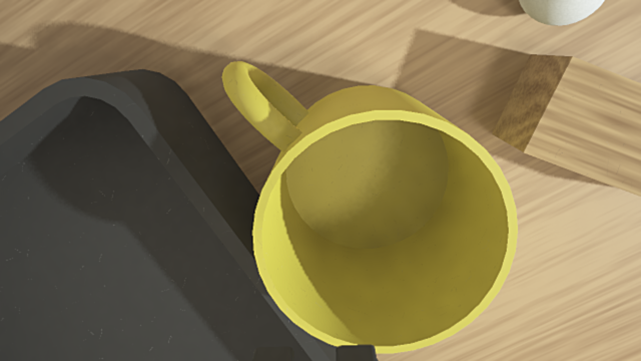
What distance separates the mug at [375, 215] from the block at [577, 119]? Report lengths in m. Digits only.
0.103
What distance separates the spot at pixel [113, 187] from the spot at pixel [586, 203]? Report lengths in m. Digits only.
0.249
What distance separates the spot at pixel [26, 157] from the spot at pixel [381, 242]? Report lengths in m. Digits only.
0.191
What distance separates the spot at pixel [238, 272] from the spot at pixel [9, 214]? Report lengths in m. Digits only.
0.128
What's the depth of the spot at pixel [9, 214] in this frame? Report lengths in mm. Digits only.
249
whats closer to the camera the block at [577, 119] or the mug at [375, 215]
block
